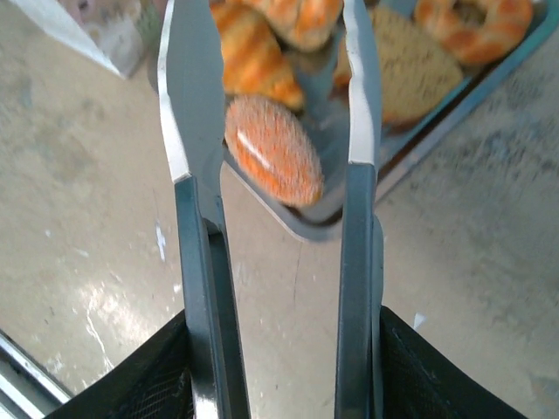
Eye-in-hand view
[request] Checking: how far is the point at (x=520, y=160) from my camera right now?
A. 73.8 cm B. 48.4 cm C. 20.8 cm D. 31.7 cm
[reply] D. 31.7 cm
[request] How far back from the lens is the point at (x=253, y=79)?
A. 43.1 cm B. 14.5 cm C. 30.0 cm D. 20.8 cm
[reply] C. 30.0 cm
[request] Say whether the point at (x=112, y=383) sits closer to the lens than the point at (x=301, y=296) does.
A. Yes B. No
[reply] A. Yes
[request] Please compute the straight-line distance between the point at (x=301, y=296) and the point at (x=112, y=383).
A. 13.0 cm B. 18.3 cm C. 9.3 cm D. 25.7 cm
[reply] D. 25.7 cm
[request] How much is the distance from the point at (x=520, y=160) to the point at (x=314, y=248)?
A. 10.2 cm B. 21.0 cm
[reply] B. 21.0 cm
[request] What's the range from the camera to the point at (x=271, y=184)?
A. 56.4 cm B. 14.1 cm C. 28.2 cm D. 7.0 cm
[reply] C. 28.2 cm
